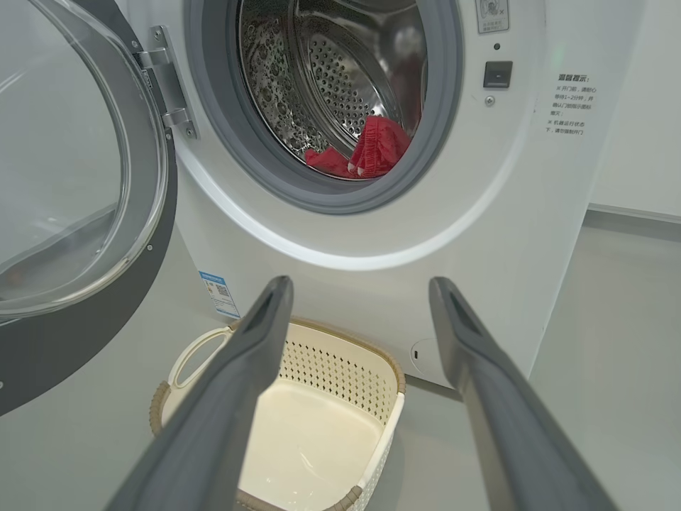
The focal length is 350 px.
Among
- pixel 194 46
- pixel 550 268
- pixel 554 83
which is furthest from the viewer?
pixel 194 46

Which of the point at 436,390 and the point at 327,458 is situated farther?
the point at 436,390

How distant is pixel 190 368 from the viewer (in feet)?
1.564

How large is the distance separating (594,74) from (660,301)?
0.656 m

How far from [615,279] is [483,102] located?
2.178 ft

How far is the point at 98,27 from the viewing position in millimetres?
377

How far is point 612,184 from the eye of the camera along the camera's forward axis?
2.654 feet

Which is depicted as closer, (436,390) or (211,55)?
(211,55)

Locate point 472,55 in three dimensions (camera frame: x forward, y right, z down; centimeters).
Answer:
(30.5, 11.3, -17.1)

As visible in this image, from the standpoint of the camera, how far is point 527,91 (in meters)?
0.296

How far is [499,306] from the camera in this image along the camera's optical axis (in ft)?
1.325

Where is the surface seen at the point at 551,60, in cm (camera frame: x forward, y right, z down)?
(27.0, 16.2, -15.0)

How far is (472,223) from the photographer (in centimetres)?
36.2

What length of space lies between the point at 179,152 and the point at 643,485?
769 millimetres

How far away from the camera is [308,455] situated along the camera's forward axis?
47.6 cm

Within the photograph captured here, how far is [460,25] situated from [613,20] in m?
0.111

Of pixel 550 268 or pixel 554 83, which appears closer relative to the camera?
pixel 554 83

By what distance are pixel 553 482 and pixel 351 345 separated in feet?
1.452

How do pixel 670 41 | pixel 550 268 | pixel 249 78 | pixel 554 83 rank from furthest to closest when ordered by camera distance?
pixel 670 41 → pixel 249 78 → pixel 550 268 → pixel 554 83

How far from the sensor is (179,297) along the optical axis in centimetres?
82.5

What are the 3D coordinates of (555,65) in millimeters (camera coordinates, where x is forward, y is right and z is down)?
(269, 165, -146)

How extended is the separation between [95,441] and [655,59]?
121.6cm

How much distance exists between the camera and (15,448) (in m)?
0.519
